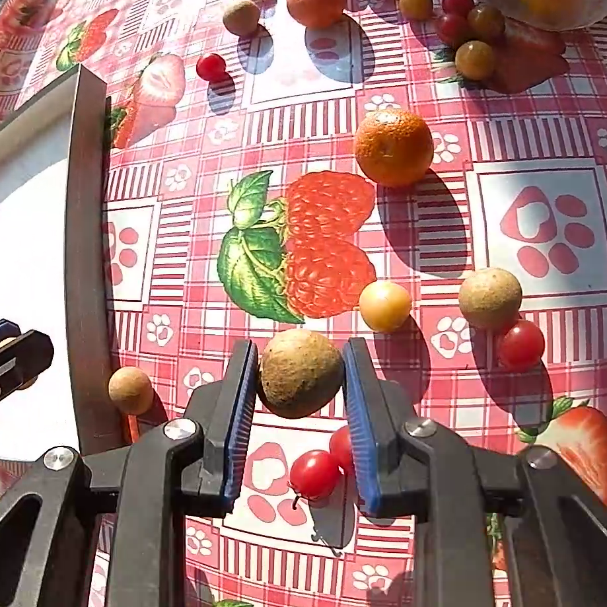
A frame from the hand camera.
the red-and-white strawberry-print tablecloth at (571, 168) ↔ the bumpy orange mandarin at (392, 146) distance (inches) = 3.8
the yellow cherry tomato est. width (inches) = 0.9
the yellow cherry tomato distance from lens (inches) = 6.5
